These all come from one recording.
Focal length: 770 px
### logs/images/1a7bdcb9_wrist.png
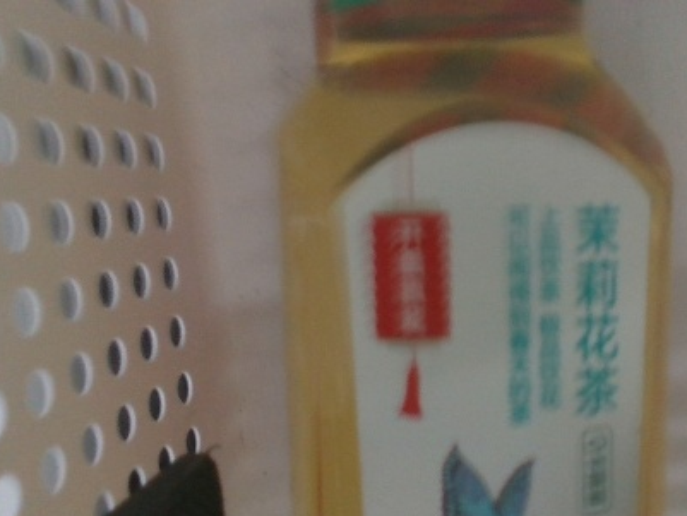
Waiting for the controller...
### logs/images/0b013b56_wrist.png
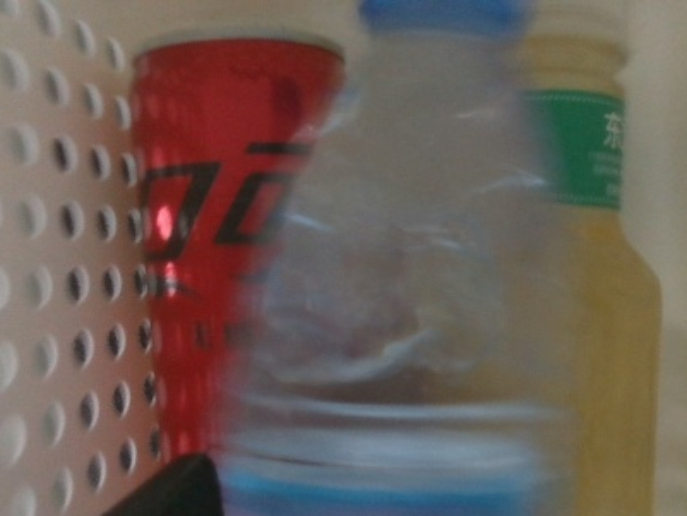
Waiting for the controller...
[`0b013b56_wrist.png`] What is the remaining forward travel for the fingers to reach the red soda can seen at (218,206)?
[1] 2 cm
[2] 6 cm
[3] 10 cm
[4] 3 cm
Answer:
[3] 10 cm
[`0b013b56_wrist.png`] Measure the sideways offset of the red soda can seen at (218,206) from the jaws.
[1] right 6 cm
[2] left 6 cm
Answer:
[2] left 6 cm
